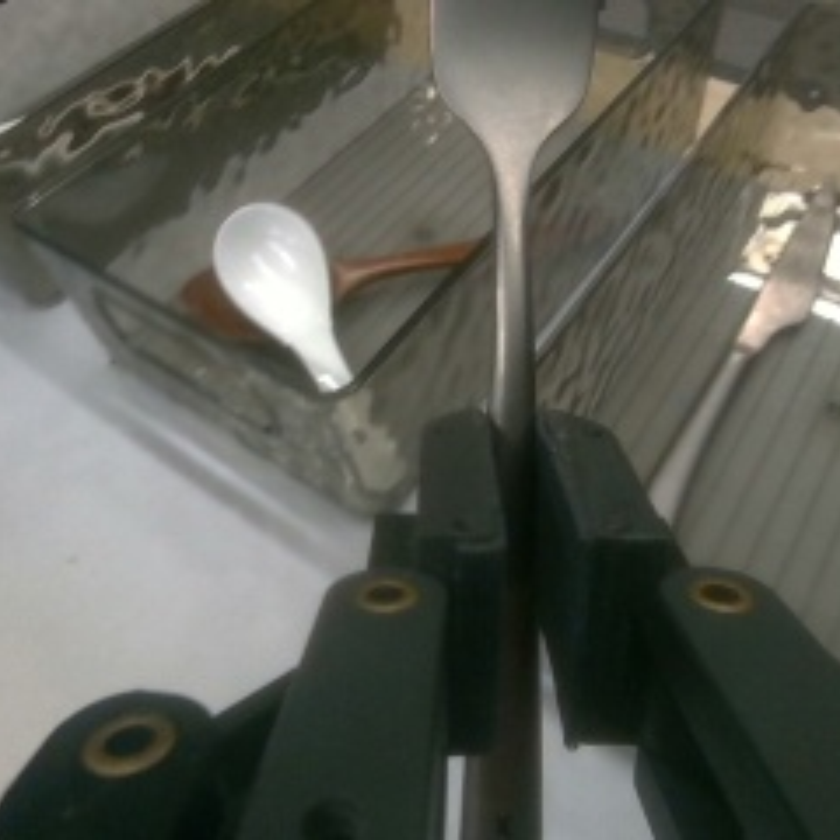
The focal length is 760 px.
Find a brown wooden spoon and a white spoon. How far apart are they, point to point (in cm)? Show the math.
Brown wooden spoon: pixel (425, 260), depth ~ 32.3 cm
White spoon: pixel (271, 267), depth ~ 30.7 cm
Gap in the image plane ~ 6.2 cm
Depth gap = 32.3 - 30.7 = 1.6 cm
Total distance = sqrt(gap in the image plane**2 + depth gap**2) = sqrt(6.2**2 + 1.6**2) = 6.4 cm
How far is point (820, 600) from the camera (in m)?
0.238
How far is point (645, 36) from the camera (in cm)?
35.4
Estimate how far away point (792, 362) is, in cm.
29.1
